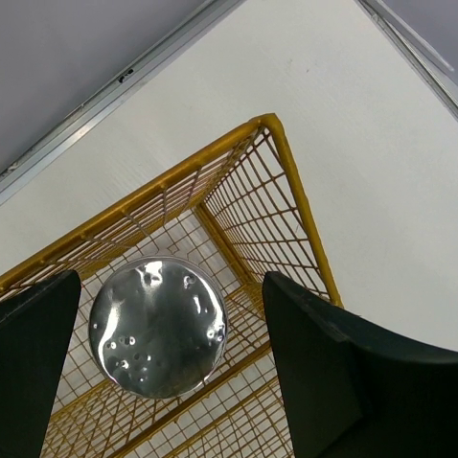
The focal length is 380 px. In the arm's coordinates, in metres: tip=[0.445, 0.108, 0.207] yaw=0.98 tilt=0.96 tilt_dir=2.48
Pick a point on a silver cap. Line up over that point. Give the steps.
Silver cap: at (157, 323)
Where the gripper would land: (170, 278)
Offset right in the image ≈ -0.006 m
Offset up in the image ≈ -0.018 m
Image right, in the arm's axes = (cos(yaw), sin(yaw)) = (cos(0.98), sin(0.98)) = (0.557, 0.830)
Image up, in the arm's axes = (-sin(yaw), cos(yaw)) = (-0.830, 0.557)
Move = offset right · image right + offset up · image up = -0.006 · (0.557, 0.830) + (-0.018) · (-0.830, 0.557) = (0.012, -0.015) m
Goal = tip + move = (0.445, 0.108) + (0.012, -0.015) = (0.457, 0.093) m
Distance to move = √(0.012² + (-0.015)²) = 0.019 m
Lined up before moving (within 0.02 m)? 0.019 < 0.02, so yes
